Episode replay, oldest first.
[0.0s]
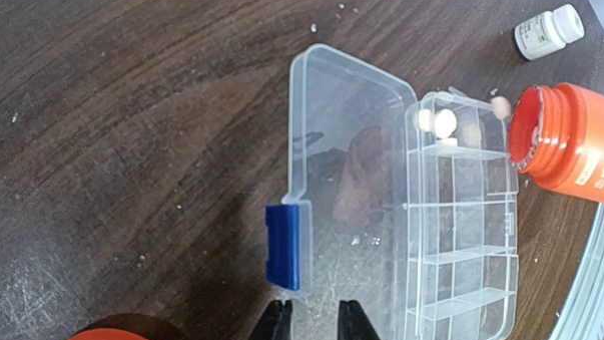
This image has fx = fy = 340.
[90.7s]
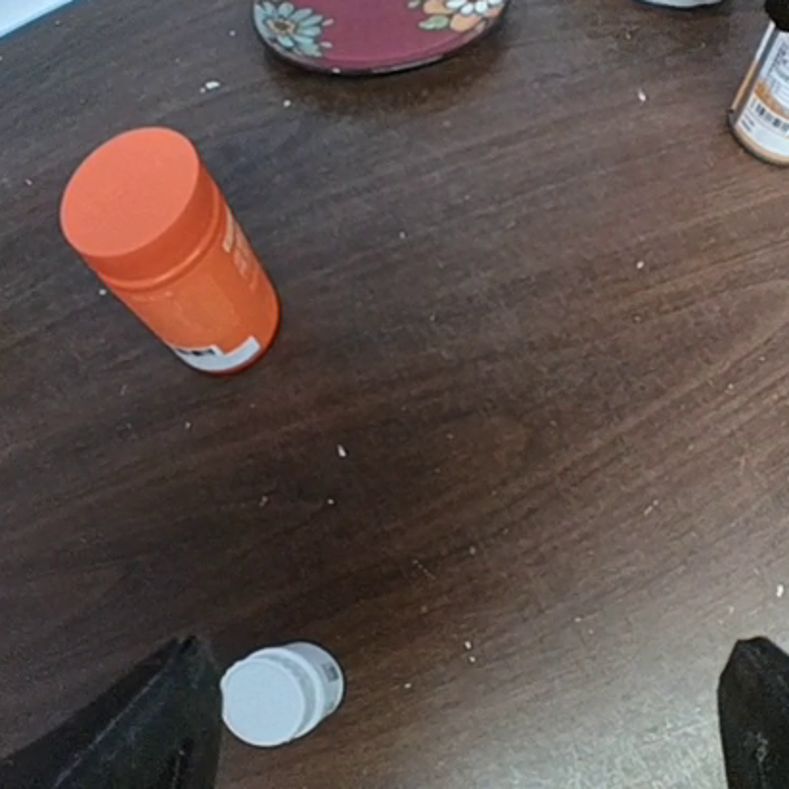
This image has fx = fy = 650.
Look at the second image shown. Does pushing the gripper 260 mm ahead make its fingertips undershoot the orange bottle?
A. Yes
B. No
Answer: B. No
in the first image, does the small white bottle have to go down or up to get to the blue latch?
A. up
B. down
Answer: B. down
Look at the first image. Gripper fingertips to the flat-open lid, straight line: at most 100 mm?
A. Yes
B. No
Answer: A. Yes
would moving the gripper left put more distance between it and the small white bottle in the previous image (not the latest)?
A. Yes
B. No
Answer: A. Yes
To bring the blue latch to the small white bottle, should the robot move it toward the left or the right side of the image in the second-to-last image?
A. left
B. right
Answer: B. right
